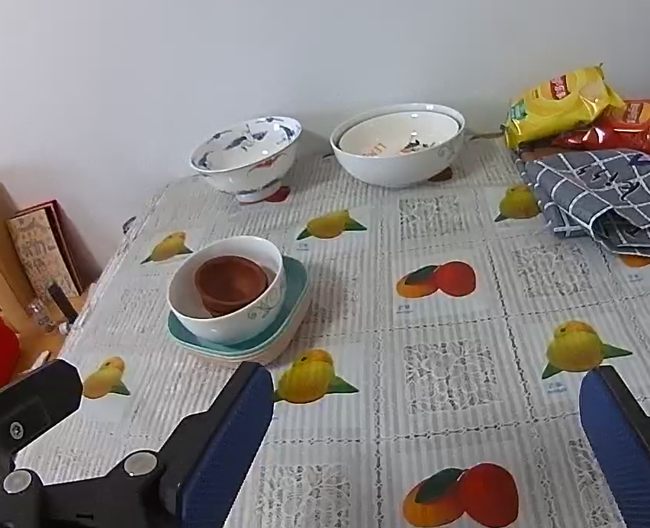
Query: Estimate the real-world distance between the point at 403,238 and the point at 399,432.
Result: 25.9 centimeters.
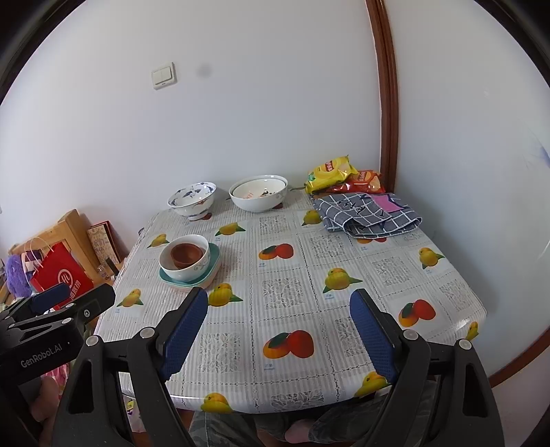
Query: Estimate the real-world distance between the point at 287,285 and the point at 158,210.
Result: 67.0 centimeters.
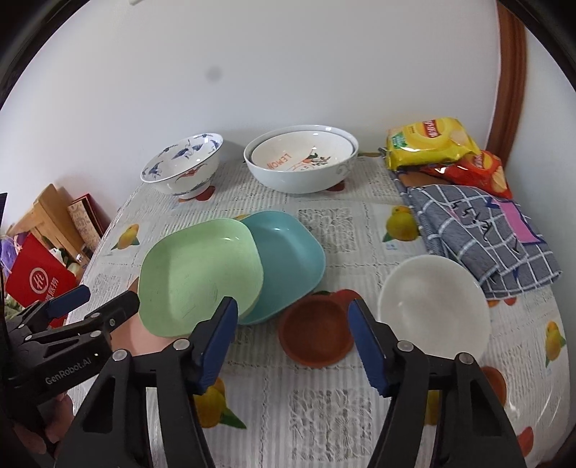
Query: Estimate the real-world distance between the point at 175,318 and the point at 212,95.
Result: 42.9 centimeters.
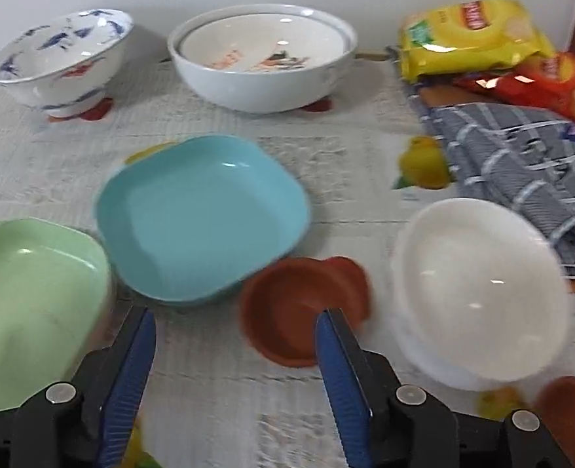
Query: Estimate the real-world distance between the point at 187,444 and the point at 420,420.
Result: 17.7 centimeters.
